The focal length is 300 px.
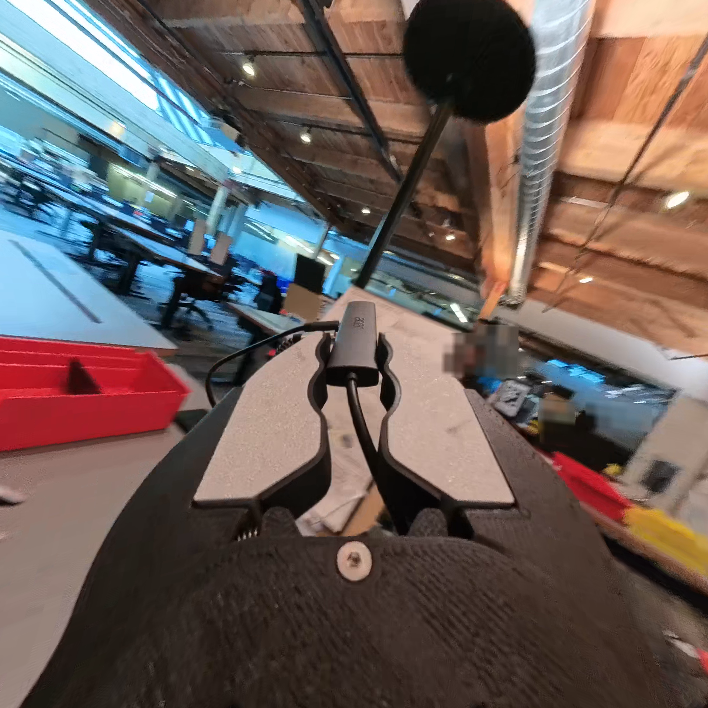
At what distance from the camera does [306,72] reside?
3.70 m

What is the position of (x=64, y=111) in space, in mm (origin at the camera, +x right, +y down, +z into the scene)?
(-4782, -4002, 4910)

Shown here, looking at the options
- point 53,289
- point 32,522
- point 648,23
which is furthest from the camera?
point 648,23

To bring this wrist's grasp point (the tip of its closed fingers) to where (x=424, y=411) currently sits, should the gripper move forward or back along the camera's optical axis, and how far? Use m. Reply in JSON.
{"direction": "back", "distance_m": 0.059}

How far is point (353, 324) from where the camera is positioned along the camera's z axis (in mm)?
146

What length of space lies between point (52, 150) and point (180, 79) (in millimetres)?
2609

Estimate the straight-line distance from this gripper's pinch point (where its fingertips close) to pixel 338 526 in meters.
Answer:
0.42

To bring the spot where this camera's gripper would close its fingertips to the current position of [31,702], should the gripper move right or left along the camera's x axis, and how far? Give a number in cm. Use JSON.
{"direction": "left", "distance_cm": 4.3}

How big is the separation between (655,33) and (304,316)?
2.47 m

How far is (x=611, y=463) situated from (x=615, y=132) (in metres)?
2.70

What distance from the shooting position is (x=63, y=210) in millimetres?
4628

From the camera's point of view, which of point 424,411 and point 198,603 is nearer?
point 198,603

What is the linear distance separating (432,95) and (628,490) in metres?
3.00

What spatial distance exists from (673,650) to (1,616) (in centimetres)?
348.3

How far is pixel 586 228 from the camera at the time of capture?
3.59 metres

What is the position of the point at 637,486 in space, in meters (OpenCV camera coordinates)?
(2.471, 1.156, 2.590)

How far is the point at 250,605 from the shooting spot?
1.77 inches

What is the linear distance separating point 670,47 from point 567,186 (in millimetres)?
1685

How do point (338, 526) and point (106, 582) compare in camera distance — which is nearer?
point (106, 582)

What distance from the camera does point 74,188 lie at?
4.90m

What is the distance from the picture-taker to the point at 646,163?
2.41 metres

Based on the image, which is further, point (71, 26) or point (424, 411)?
point (71, 26)

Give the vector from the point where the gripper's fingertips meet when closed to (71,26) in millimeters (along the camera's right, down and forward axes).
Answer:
(-4104, -4743, 4168)

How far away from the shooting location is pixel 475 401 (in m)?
0.09

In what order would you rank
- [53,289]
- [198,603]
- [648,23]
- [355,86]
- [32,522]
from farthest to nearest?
[355,86]
[648,23]
[53,289]
[32,522]
[198,603]

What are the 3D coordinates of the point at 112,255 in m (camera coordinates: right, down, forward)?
(-3.482, -1.421, 4.279)

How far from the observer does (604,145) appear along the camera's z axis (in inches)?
99.06
